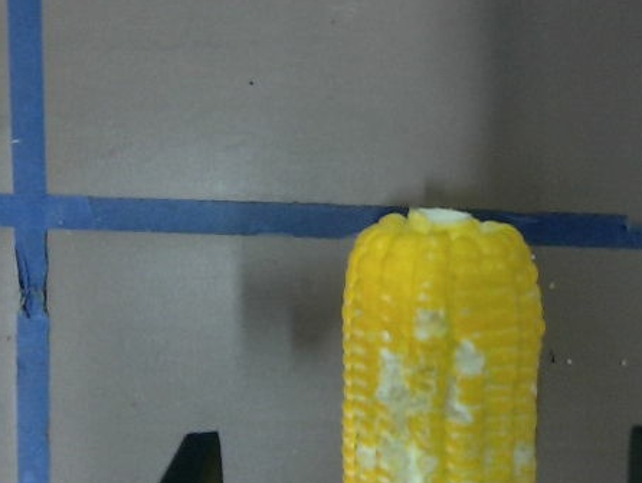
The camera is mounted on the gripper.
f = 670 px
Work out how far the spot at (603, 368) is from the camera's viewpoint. It's roughly 18.9 cm from the lens.
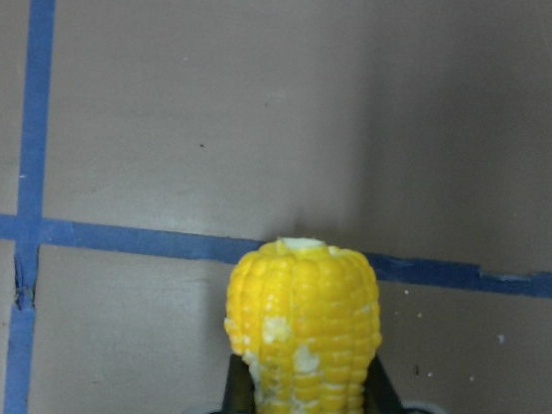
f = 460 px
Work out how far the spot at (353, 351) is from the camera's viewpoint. It's roughly 13.8 cm from the lens.
